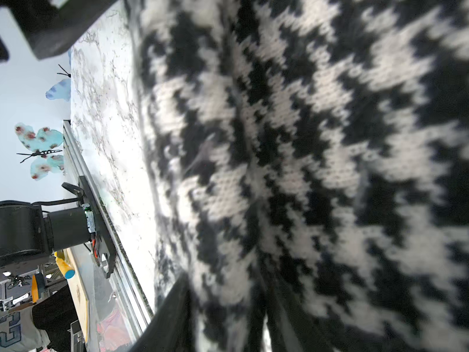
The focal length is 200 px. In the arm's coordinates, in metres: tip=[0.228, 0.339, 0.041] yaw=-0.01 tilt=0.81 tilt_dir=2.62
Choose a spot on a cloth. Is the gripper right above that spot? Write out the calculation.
Cloth: at (323, 118)
Going straight down, the gripper lands at: (249, 269)
Offset right in the image ≈ 0.036 m
Offset up in the image ≈ 0.073 m
Image right, in the arm's axes = (cos(yaw), sin(yaw)) = (cos(-0.01), sin(-0.01)) = (1.000, -0.010)
Image up, in the arm's axes = (-sin(yaw), cos(yaw)) = (0.010, 1.000)
Move = offset right × image right + offset up × image up = 0.036 × (1.000, -0.010) + 0.073 × (0.010, 1.000) = (0.037, 0.073) m
New position = tip + move = (0.228, 0.339) + (0.037, 0.073) = (0.265, 0.412) m
Length of the move = √(0.037² + 0.073²) = 0.082 m
Lined up (within 0.02 m)? 0.082 ≥ 0.02, so no
